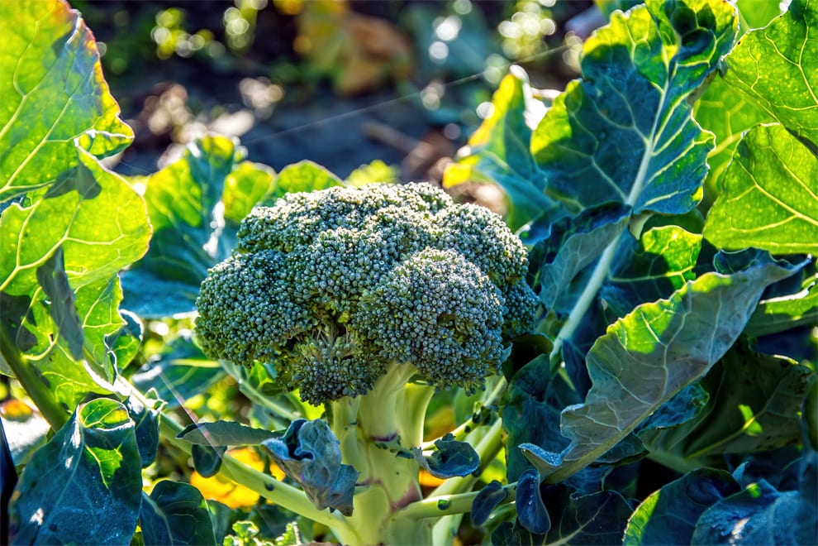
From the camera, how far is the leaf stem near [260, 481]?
0.627 m

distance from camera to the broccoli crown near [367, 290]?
0.589 m

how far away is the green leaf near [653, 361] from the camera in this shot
0.539 m

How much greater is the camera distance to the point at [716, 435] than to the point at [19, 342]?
0.108 m

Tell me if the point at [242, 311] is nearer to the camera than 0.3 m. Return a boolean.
false

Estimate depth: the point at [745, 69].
0.611 m

